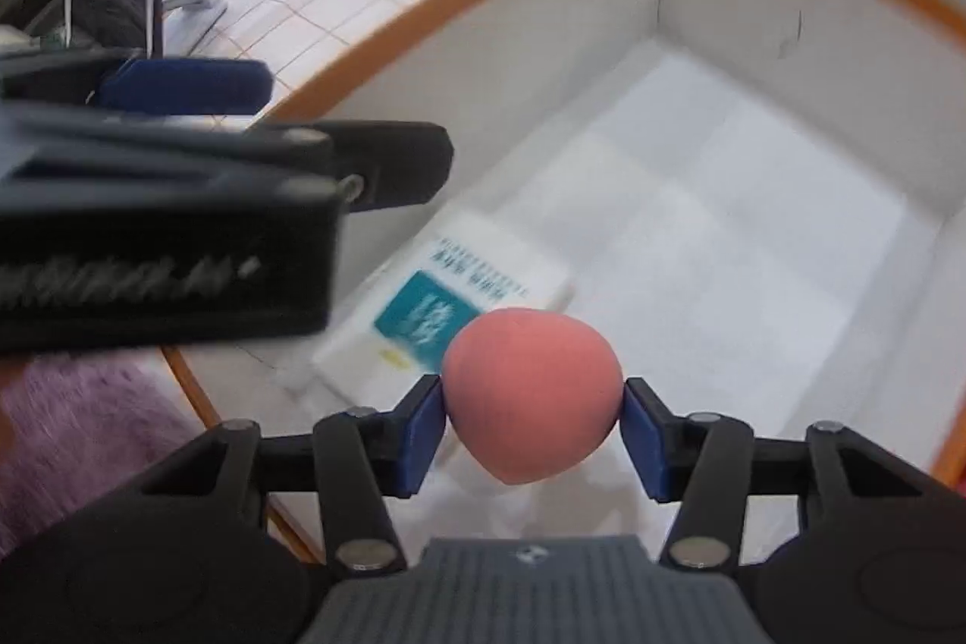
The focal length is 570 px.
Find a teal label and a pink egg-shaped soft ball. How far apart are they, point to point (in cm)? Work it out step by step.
Teal label: pixel (423, 317), depth ≈ 24.1 cm
Pink egg-shaped soft ball: pixel (533, 385), depth ≈ 12.9 cm
Difference in the image plane ≈ 4.8 cm
Depth difference = 24.1 - 12.9 = 11.2 cm
Distance = sqrt(difference in the image plane^2 + depth difference^2) = sqrt(4.8^2 + 11.2^2) = 12.2 cm
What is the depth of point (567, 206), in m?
0.282
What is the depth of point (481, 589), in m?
0.055
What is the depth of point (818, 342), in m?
0.240
